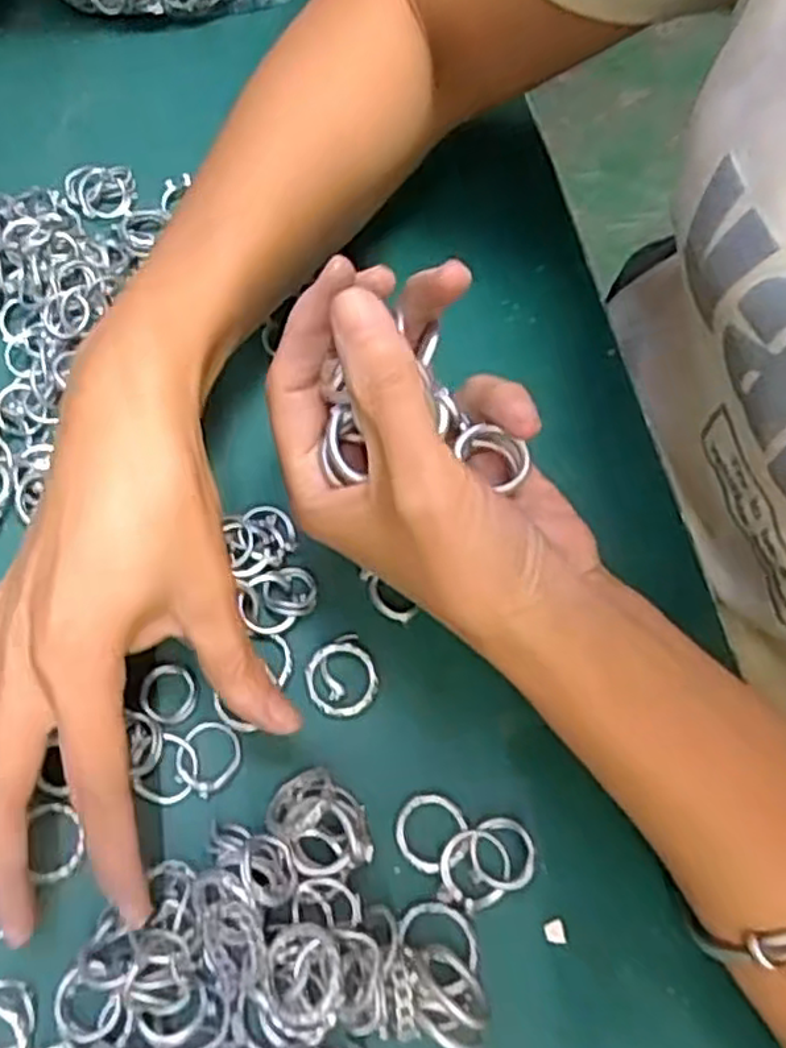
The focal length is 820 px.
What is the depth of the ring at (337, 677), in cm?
28.1
